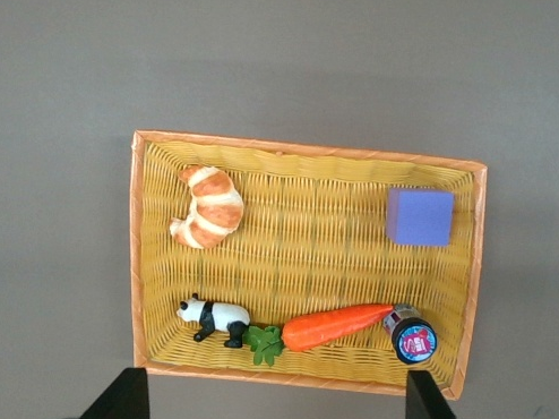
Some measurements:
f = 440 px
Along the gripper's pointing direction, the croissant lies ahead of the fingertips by 34.0 cm.
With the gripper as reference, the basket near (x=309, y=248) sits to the right.
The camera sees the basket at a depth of 55.7 cm.
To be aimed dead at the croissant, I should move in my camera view up.
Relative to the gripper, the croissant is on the left.
